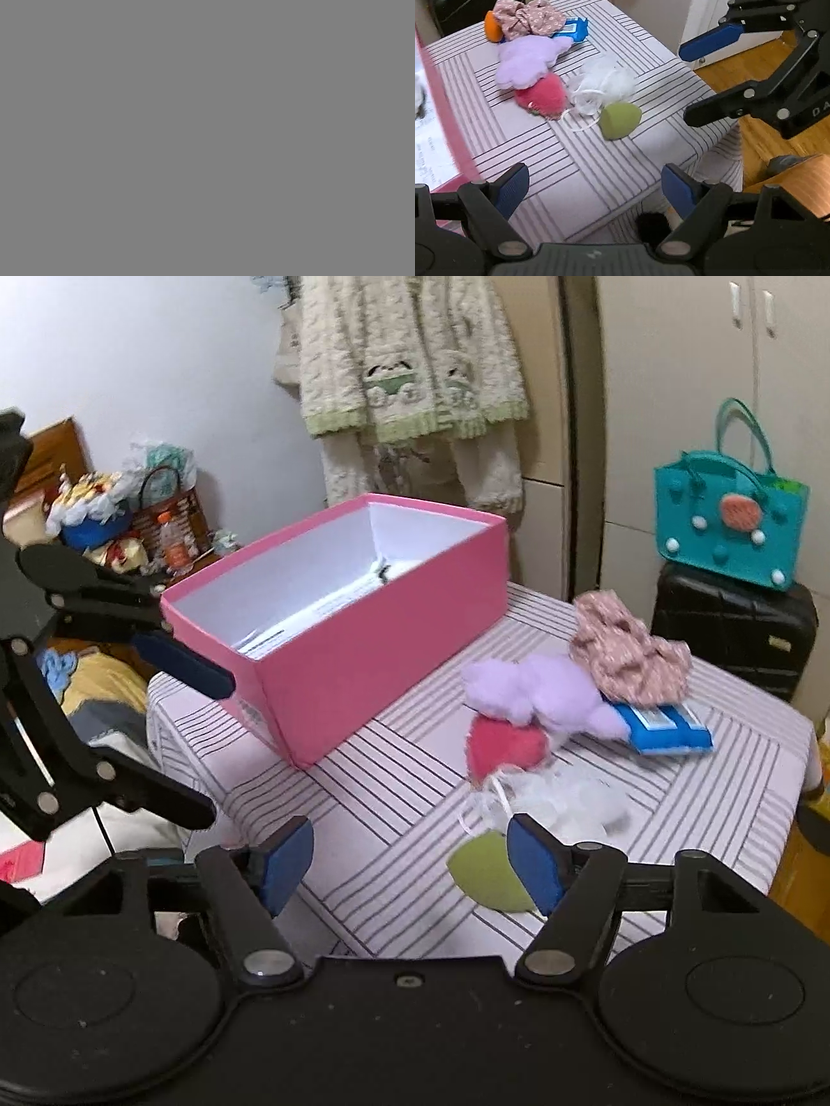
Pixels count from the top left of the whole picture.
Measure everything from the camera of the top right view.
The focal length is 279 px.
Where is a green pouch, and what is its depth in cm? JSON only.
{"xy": [619, 120], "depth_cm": 31.4}
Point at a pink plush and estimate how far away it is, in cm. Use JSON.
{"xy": [544, 97], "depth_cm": 32.3}
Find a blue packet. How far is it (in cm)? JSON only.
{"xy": [575, 28], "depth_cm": 39.4}
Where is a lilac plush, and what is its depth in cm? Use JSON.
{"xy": [530, 60], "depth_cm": 32.1}
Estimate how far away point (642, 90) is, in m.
0.374
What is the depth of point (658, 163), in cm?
30.6
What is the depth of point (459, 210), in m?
0.087
